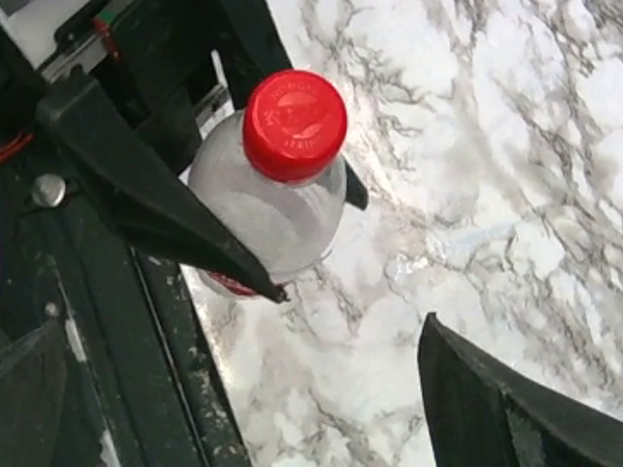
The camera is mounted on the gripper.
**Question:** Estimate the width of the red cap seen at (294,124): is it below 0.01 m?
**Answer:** No.

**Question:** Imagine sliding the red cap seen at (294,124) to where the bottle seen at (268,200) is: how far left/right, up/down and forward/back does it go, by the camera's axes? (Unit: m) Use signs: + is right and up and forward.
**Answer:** [-0.008, -0.019, +0.047]

